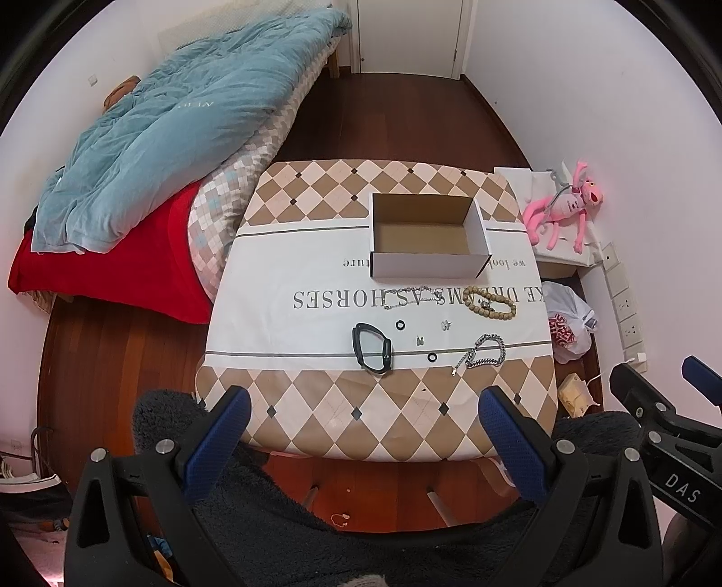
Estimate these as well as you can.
[request] What's the camera's distance to point x=502, y=443? (Unit: cm)
[reply] approx. 8.6 cm
[request] Point x=365, y=187: more than 100 cm from the lens or not? Reply YES or NO.
[reply] NO
[request] Depth estimate for point x=385, y=320, please. (Unit: cm)
[reply] approx. 41.2 cm
[request] What distance is point x=551, y=309 from the camera at? (Unit: cm)
[reply] approx. 74.5 cm
[request] Of point x=383, y=153 and point x=341, y=215, which one is farther from the camera?
[reply] point x=383, y=153
[request] What's the camera's distance to point x=468, y=281? (Unit: cm)
[reply] approx. 43.5 cm
[request] Q: distance between point x=383, y=153 and point x=551, y=309? (Unit: cm)
[reply] approx. 104.6 cm
[request] How far does point x=502, y=443 sit from point x=468, y=281? (Unit: cm)
[reply] approx. 38.2 cm
